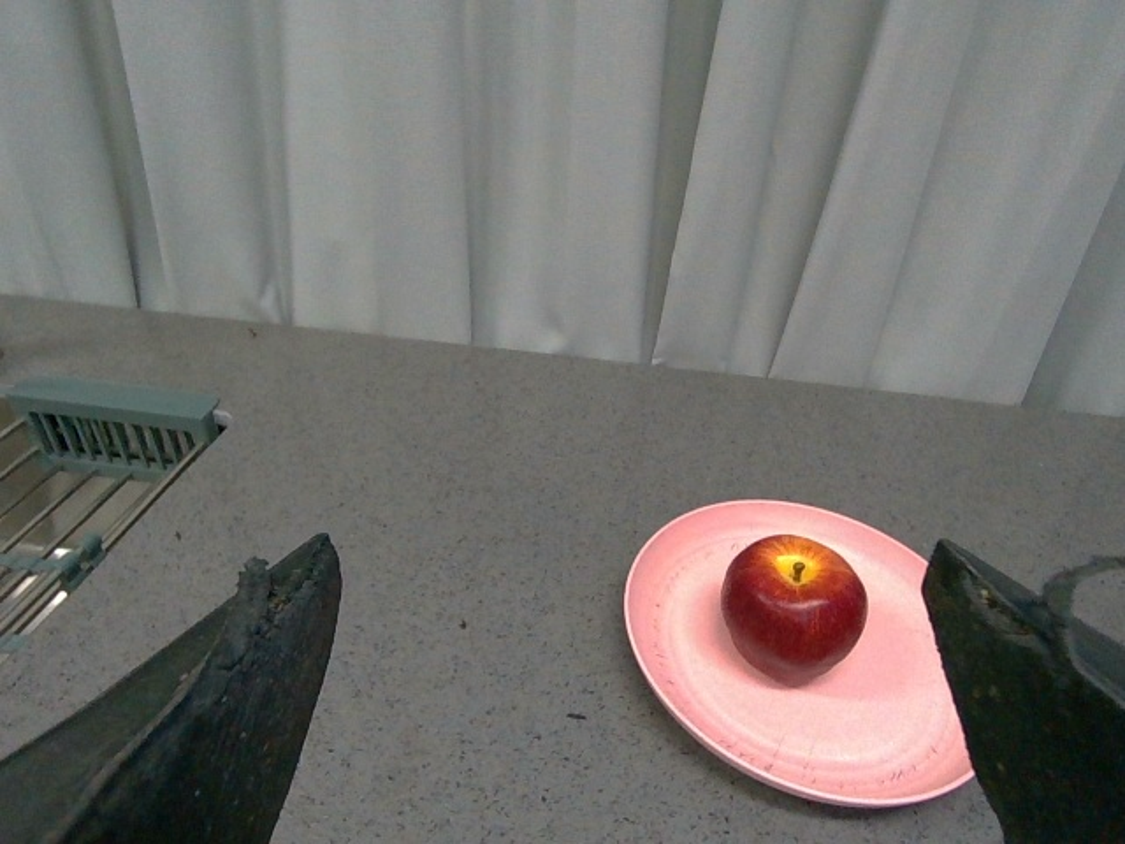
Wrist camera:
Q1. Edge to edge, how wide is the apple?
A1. 79 millimetres

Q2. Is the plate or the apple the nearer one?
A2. the apple

